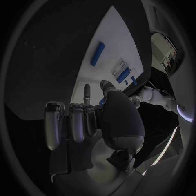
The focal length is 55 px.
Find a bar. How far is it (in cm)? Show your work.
Pixel: (97, 53)
Opposite edges: (91, 65), (103, 42)
Span in the image = sqrt((103 - 91)**2 + (65 - 42)**2) = 26 px
Real span ~ 5.0 cm
Distance from the camera = focal length * real span / span in the image = 55 * 5.0 / 26 = 10.6 cm
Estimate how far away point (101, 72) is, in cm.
18.0
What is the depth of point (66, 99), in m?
0.22
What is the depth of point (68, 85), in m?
0.17
